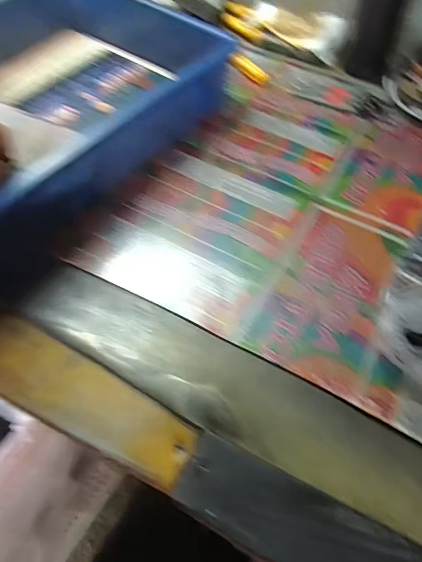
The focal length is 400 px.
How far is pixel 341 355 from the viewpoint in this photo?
1.064 ft

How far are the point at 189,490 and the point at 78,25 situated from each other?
1.954 feet

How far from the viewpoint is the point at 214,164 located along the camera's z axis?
1.463ft

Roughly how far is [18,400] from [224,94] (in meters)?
0.411

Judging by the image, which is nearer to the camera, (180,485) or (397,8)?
(180,485)

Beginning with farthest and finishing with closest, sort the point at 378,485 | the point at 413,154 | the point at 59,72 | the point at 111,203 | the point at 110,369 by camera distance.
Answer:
the point at 59,72
the point at 413,154
the point at 111,203
the point at 110,369
the point at 378,485

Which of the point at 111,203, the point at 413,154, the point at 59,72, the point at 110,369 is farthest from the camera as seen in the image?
the point at 59,72

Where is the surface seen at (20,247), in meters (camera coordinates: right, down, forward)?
(-0.158, -0.028, 0.352)

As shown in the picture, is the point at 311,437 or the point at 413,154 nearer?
the point at 311,437

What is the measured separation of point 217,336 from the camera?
13.22 inches

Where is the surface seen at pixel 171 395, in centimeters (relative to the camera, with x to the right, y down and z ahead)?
(-2.8, 8.6, 30.9)

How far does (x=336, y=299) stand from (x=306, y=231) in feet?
0.261

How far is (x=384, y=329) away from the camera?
307mm

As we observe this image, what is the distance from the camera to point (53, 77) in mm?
532

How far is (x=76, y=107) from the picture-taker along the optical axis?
49.0 centimetres

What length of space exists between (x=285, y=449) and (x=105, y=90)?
1.514 ft

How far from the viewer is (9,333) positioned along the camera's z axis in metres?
0.337

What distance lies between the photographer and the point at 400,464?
0.905 ft

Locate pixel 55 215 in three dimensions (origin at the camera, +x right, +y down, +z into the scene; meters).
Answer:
(-0.137, -0.059, 0.371)

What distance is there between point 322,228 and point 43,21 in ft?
1.554

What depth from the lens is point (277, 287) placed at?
1.191ft

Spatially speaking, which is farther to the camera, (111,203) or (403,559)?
(111,203)

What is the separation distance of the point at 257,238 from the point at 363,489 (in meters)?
0.228
